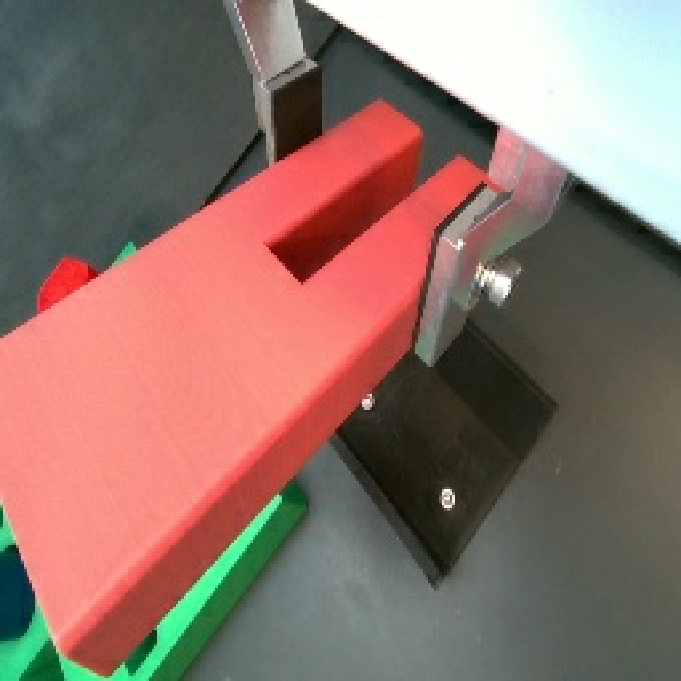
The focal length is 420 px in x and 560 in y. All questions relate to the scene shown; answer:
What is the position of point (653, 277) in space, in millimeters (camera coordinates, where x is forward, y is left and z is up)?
(280, -218, 33)

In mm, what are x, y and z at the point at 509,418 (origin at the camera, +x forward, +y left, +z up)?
(268, -114, -37)

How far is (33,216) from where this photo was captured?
369mm

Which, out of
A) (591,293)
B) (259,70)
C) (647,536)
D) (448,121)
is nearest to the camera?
(259,70)

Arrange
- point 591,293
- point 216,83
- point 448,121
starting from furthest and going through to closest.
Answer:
point 216,83 > point 448,121 > point 591,293

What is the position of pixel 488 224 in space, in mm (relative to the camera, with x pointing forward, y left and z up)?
(110, -41, 24)

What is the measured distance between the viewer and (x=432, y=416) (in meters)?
0.29

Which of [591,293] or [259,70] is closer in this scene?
[259,70]

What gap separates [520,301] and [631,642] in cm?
16.9

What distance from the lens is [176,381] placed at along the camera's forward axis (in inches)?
4.22

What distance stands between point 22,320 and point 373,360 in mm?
397

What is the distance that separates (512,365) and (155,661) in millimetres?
267

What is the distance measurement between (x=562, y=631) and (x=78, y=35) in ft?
1.62

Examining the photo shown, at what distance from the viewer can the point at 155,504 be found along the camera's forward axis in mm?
91

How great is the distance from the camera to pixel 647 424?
0.26 metres

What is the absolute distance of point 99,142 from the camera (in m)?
0.37

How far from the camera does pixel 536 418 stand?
254 millimetres

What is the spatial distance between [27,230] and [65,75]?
0.350 ft

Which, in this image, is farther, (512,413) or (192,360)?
(512,413)

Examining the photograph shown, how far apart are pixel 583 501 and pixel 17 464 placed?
0.949 feet

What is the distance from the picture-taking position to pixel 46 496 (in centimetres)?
9.1

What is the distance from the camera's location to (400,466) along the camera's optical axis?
292 millimetres

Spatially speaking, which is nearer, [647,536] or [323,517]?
[647,536]
